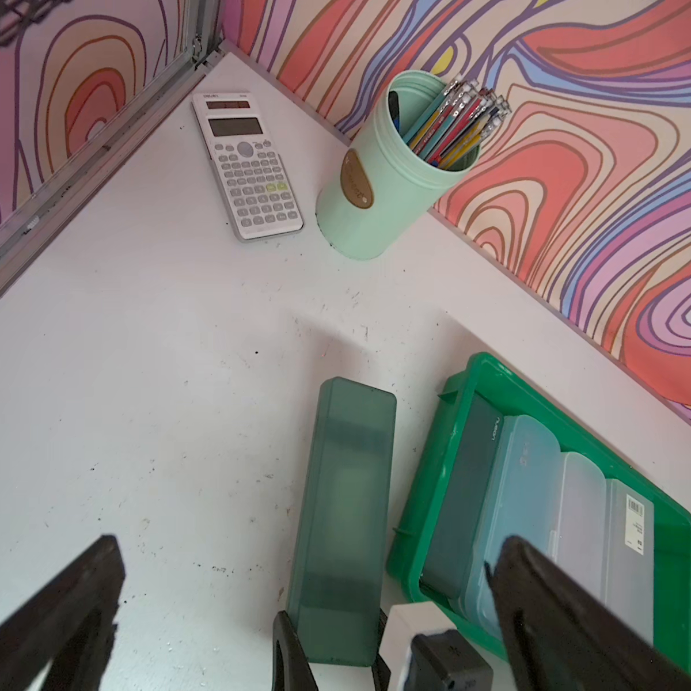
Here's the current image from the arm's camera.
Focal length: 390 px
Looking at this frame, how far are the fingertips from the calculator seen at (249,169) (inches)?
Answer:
16.2 in.
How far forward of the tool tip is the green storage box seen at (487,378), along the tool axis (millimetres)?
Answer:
312 mm.
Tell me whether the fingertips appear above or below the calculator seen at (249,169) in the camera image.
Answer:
Below.
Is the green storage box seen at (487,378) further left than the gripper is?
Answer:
No.
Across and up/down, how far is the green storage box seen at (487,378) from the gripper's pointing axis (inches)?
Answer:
Right: 8.1 in, down: 5.8 in.
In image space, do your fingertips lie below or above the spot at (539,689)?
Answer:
Above.
